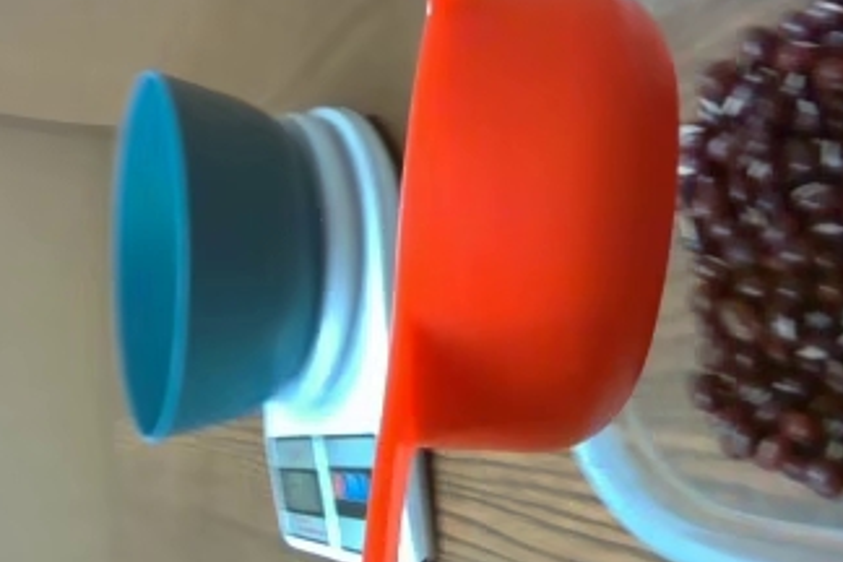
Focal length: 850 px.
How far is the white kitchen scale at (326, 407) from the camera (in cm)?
42.5
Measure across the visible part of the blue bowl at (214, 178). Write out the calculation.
Real size ≈ 13.7 cm
Edges: (218, 94), (218, 422)
Size in pixels = 422 - 94 = 328 px
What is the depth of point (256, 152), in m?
0.341
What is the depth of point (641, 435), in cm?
16.1
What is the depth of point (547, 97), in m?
0.090
